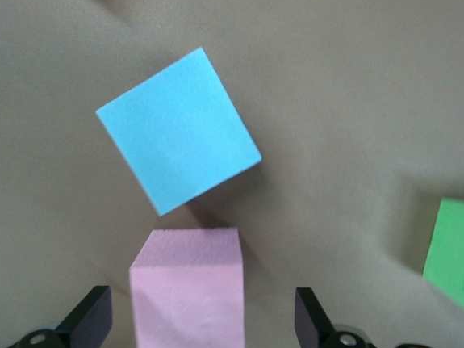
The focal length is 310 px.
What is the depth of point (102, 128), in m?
0.207
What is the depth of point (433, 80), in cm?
20.2
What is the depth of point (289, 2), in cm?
19.3
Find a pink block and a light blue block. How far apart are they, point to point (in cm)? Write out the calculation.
Pink block: pixel (186, 272), depth ≈ 16.4 cm
Light blue block: pixel (176, 127), depth ≈ 14.7 cm
Gap across the image ≈ 7.3 cm
Depth gap = 16.4 - 14.7 = 1.7 cm
Straight-line distance = √(gap across the image² + depth gap²) = √(7.3² + 1.7²) = 7.5 cm
